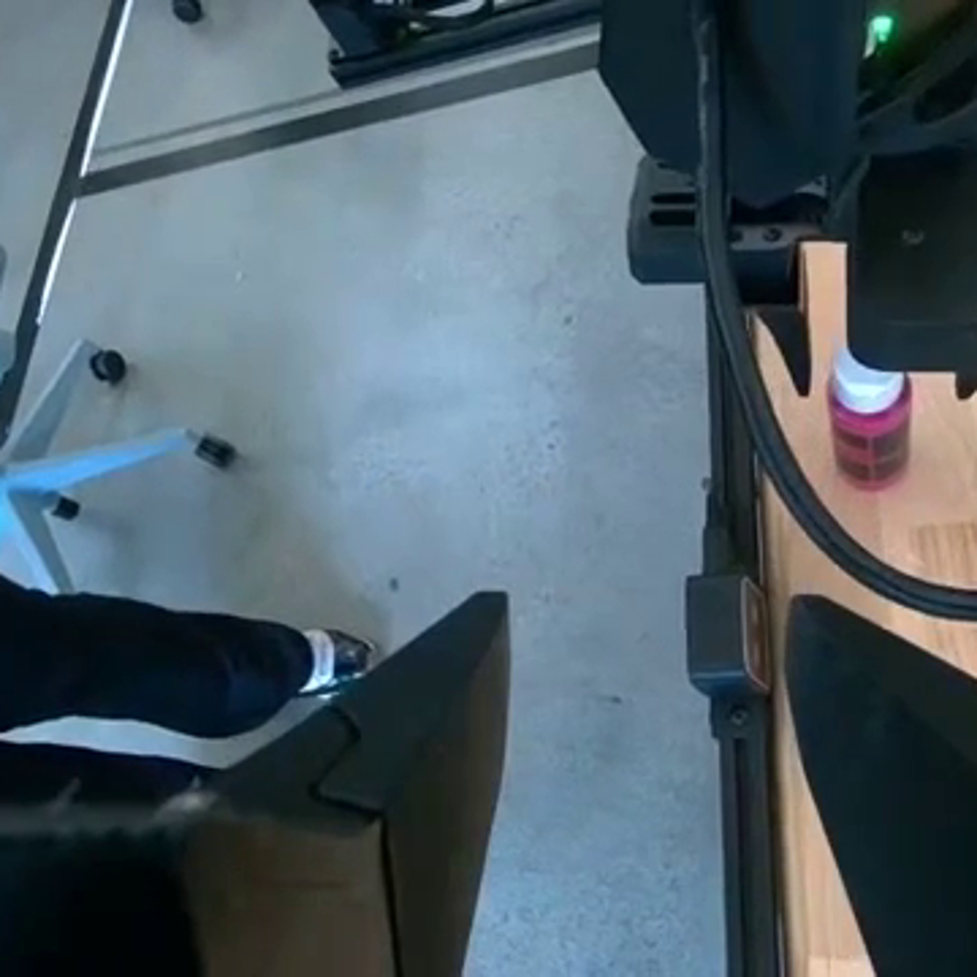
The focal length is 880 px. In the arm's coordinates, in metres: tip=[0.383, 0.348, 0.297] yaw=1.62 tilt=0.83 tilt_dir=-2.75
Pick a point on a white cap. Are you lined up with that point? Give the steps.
White cap: at (869, 392)
Going straight down, the gripper lands at: (849, 793)
Offset right in the picture ≈ 0.031 m
Offset up in the picture ≈ 0.139 m
Picture right, in the arm's axes = (cos(yaw), sin(yaw)) = (cos(1.62), sin(1.62)) = (-0.049, 0.999)
Picture up, in the arm's axes = (-sin(yaw), cos(yaw)) = (-0.999, -0.049)
Move = offset right * picture right + offset up * picture up = 0.031 * (-0.049, 0.999) + 0.139 * (-0.999, -0.049) = (-0.140, 0.024) m
Goal = tip + move = (0.383, 0.348) + (-0.140, 0.024) = (0.243, 0.372) m
Length of the move = sqrt((-0.140)^2 + 0.024^2) = 0.142 m
Lined up (within 0.02 m)? 0.142 >= 0.02, so no
